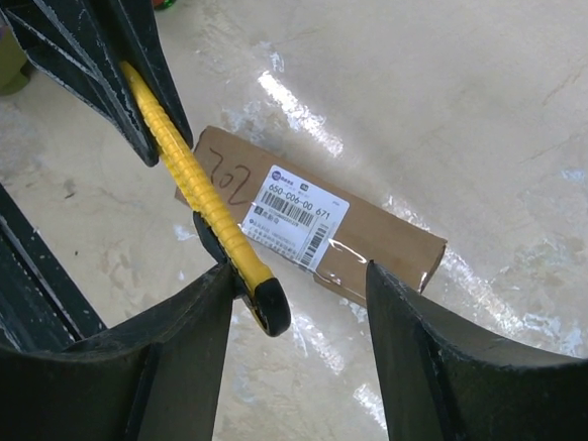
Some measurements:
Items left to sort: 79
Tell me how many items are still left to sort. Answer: 79 items
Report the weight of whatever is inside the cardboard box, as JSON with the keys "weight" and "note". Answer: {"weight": null, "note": "The photo can't show how much the contents weigh."}
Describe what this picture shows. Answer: A black gripper holds a yellow ribbed object with a black end above a brown cardboard box with a white barcode label, lying on a glossy, mottled grey surface.
Pixel (356, 145) is how far from the camera? Answer: 0.398 metres
From the camera's point of view, which is nearer: pixel (2, 327) or pixel (354, 428)? Answer: pixel (354, 428)
Distance to pixel (586, 104) exceeds distance to the point at pixel (189, 182) by how much? Answer: 0.200 metres
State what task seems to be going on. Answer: The gripper seems to be picking up or moving a yellow and black object.
